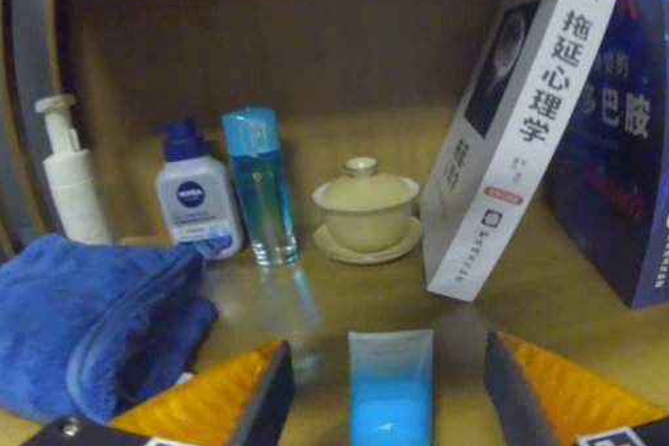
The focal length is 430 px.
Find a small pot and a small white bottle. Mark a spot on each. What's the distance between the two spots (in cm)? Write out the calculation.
Small pot: at (362, 200), depth ≈ 30.6 cm
Small white bottle: at (194, 184), depth ≈ 31.9 cm
Gap in the image plane ≈ 13.7 cm
Depth gap = 31.9 − 30.6 = 1.3 cm
Straight-line distance = √(gap in the image plane² + depth gap²) = √(13.7² + 1.3²) = 13.8 cm
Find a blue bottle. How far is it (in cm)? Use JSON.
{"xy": [252, 125], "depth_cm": 29.2}
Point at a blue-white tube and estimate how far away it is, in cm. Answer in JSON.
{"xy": [398, 404], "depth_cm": 15.5}
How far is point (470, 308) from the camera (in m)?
0.26
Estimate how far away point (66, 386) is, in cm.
12.8
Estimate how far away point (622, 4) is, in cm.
20.2
